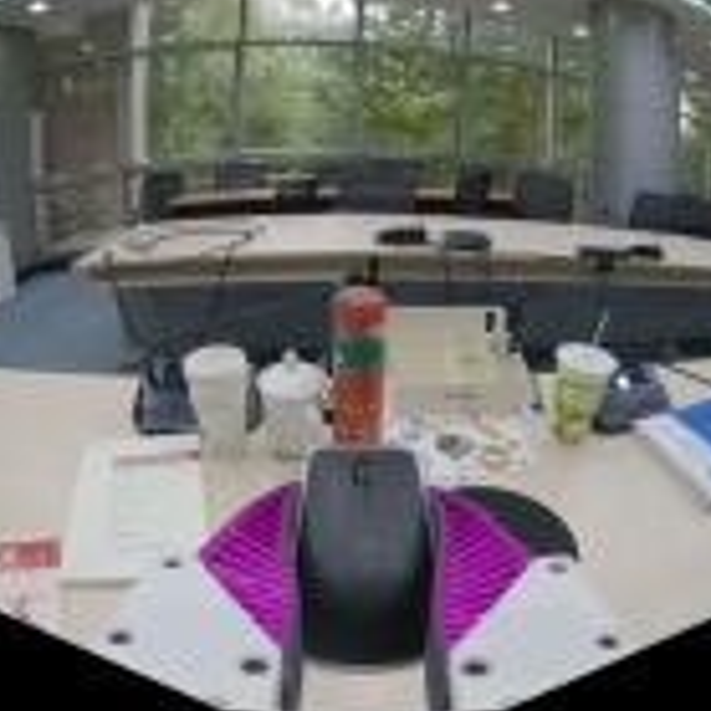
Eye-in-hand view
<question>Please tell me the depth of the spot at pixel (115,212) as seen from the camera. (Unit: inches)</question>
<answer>Roughly 178.5 in.</answer>
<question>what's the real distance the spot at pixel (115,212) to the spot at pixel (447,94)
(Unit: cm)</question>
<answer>About 420.4 cm.</answer>
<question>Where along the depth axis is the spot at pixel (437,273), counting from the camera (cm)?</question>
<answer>About 169.8 cm from the camera.</answer>
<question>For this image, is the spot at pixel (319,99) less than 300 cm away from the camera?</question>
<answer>no</answer>
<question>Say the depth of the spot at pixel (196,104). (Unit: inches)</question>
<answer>169.2 in.</answer>
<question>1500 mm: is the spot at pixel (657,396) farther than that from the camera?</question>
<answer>no</answer>
